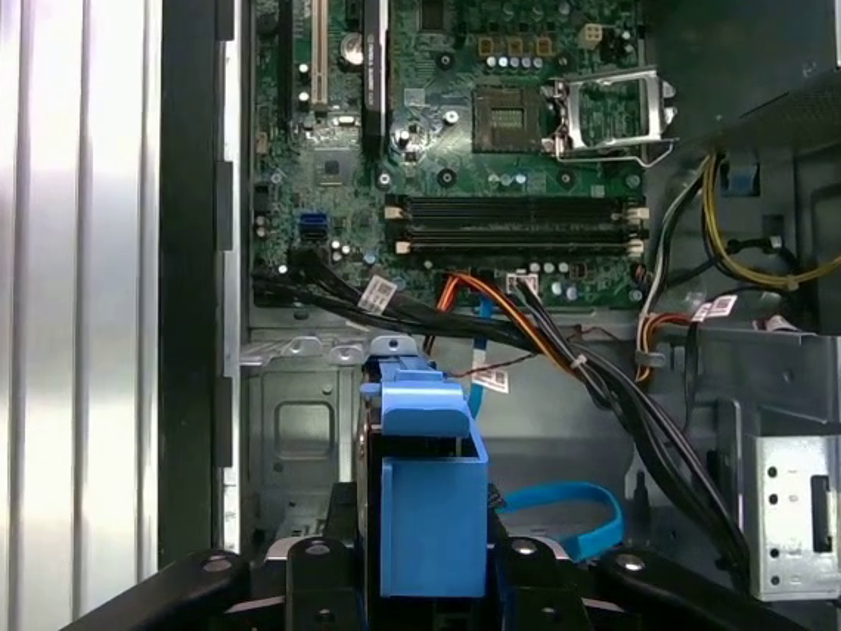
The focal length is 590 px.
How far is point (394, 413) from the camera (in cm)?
11.5
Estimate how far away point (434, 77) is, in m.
0.366
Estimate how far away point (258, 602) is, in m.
0.104
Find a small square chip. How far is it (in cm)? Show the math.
Position in the image: (509, 114)
Edge pixels: (472, 119), (540, 119)
Span in the image = 540 - 472 = 68 px
Physical span ≈ 4.3 cm
Distance = focal length × physical span / span in the image = 590 × 4.3 / 68 = 37.3 cm
